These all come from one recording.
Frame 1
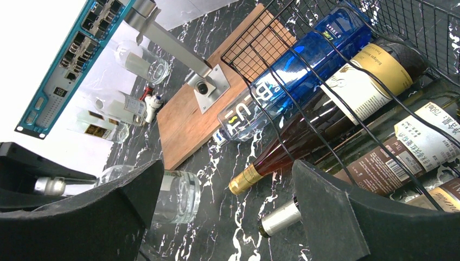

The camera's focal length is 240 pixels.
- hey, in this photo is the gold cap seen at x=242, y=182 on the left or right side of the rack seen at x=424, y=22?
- left
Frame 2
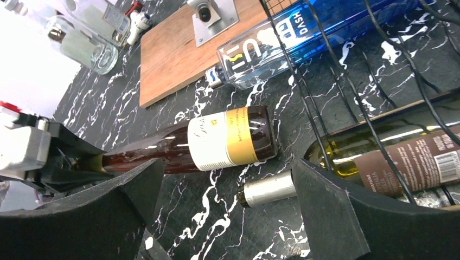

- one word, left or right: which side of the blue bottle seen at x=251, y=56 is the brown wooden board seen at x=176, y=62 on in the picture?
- left
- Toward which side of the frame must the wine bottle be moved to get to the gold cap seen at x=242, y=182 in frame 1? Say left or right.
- left
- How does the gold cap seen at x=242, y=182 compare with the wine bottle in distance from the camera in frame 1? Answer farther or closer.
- farther
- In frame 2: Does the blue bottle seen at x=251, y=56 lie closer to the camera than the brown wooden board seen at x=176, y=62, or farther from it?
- closer
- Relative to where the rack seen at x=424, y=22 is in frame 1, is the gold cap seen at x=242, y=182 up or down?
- down
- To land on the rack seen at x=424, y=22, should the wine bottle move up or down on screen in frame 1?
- up
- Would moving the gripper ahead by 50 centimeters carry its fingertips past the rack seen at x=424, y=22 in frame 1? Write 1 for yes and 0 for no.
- 1
